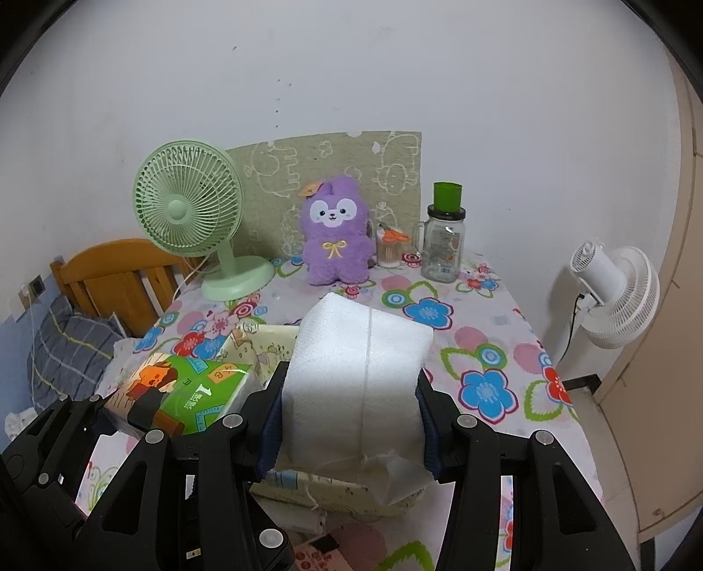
Camera-to-point x=222, y=125 range? Use inches.
around 18 in

Need the closer of point x=253, y=286 and point x=396, y=431 to the camera.
point x=396, y=431

How far away from the viewer does point x=440, y=499 sit? Use inches.
around 8 in

what depth is point x=219, y=130 at
Use inches.
around 18 in

How far does the camera sit from point x=165, y=133? Use inches.
around 18 in

Tell me the distance from the viewpoint to point x=364, y=148. Use inches.
around 20 in

